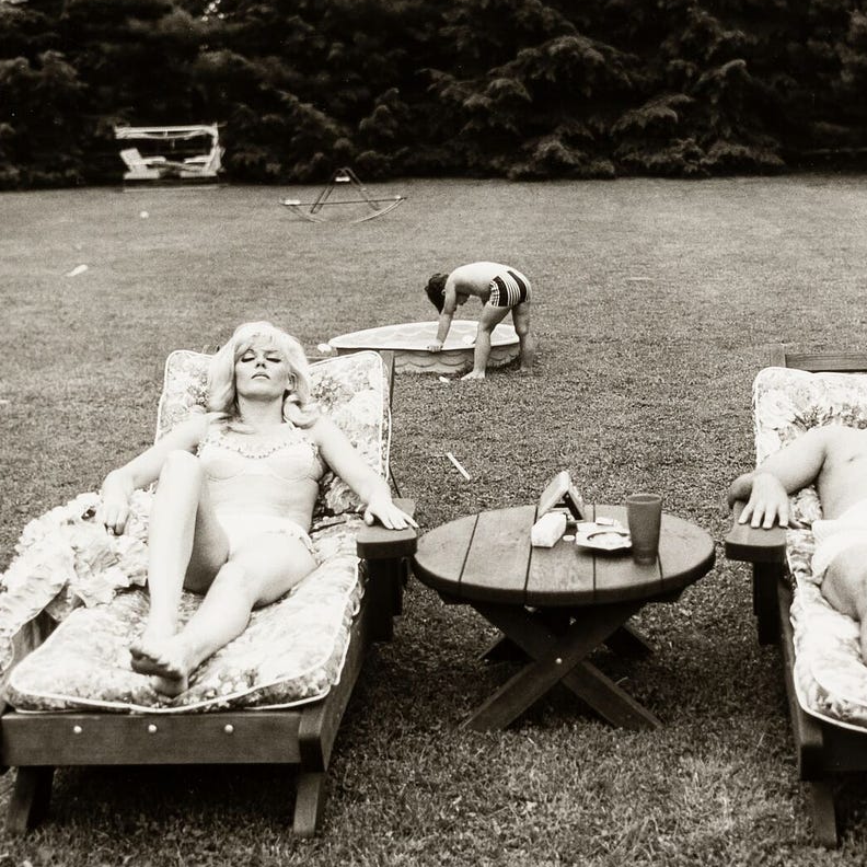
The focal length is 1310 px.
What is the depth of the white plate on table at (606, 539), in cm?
463.3
